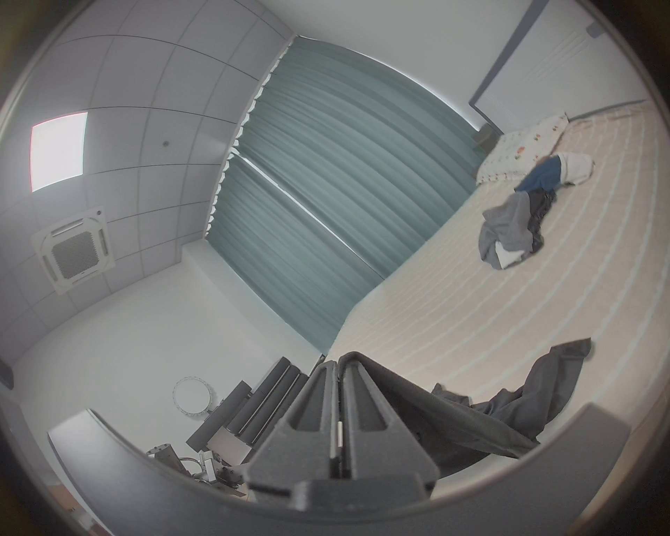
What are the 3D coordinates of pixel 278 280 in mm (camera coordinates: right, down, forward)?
(-787, 170, 2481)

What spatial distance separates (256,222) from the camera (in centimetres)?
225.0

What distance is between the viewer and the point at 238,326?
249.4 cm

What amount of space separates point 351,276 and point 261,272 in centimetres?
135.6

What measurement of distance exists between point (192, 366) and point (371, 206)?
291.6cm

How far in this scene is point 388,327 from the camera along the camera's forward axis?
82.7cm

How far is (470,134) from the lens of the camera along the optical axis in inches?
44.47

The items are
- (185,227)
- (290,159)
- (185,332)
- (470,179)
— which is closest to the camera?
(470,179)

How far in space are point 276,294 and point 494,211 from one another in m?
2.613

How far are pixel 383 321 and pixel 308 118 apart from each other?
1999 millimetres

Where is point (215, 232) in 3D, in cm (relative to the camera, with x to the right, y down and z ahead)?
(-196.8, -59.1, 264.2)

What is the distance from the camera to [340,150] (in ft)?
5.155

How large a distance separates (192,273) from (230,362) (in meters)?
1.580

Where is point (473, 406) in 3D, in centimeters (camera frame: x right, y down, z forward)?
(26.0, 25.7, 23.3)

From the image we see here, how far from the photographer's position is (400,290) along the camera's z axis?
107.8 cm

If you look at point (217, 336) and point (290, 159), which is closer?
point (290, 159)

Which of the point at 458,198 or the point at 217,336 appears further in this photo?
the point at 217,336

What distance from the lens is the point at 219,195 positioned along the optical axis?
7.607ft

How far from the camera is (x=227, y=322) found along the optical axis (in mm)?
2456

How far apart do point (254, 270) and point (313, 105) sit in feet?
7.419

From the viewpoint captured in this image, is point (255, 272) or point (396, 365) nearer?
point (396, 365)

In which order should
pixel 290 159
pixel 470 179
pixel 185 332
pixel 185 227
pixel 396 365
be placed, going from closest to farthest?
1. pixel 396 365
2. pixel 470 179
3. pixel 290 159
4. pixel 185 332
5. pixel 185 227

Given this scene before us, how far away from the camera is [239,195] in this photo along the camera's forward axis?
7.188 ft
